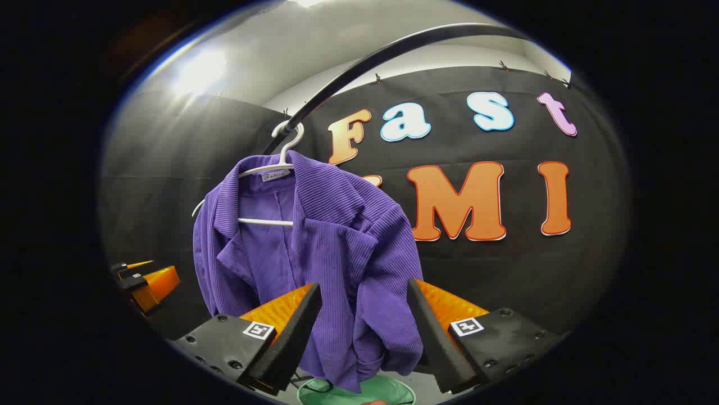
> What is the distance between the spot at [508, 246] and the purple ribbed jacket at [331, 253], measured point to point (inches)? A rough figure will do.
24 inches
> Give the depth of the spot at [477, 284] relative to the camera. Use inches. A rough figure will do.
20 inches
> which one closer to camera, the spot at [273, 102] or the purple ribbed jacket at [331, 253]?
the purple ribbed jacket at [331, 253]
> Which object has the greater depth, the spot at [508, 246] or the spot at [251, 133]?
the spot at [251, 133]
> How far from the camera would you say the spot at [475, 224] is (inches)? A rough figure will do.
21 inches
